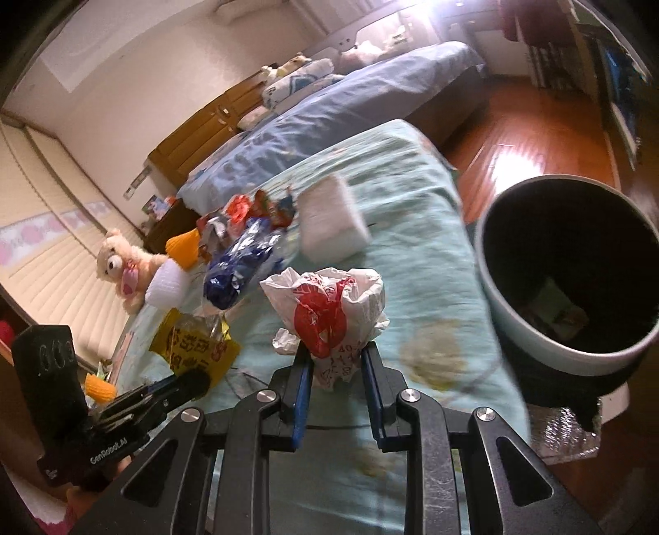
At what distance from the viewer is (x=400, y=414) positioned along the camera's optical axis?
7.5 centimetres

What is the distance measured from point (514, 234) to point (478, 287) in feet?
0.455

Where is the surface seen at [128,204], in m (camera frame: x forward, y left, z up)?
(1.788, 2.024, 0.772)

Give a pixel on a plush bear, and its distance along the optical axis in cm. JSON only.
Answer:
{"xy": [123, 264], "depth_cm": 46.7}

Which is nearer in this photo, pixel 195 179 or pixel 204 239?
pixel 204 239

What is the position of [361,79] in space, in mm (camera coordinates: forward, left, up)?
(706, -97, 747)

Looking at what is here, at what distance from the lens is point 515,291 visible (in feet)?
0.748

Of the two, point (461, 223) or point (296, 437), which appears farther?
point (461, 223)

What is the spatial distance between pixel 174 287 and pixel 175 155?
2388 millimetres

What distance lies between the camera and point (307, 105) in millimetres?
667

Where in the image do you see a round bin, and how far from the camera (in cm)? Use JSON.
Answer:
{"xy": [535, 332], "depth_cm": 11.7}

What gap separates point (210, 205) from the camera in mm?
649

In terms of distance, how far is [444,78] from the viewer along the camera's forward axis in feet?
2.748

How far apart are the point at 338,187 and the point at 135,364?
45.4 cm

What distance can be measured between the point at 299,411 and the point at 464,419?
56 mm

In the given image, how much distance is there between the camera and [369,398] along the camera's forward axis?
86mm

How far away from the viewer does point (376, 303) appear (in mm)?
109

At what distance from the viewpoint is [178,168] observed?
76.46 inches

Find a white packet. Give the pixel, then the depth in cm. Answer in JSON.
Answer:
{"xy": [329, 218], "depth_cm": 18.9}

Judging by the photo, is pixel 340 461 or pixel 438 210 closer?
pixel 340 461

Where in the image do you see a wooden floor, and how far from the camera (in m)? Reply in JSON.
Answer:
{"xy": [514, 135], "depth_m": 0.906}
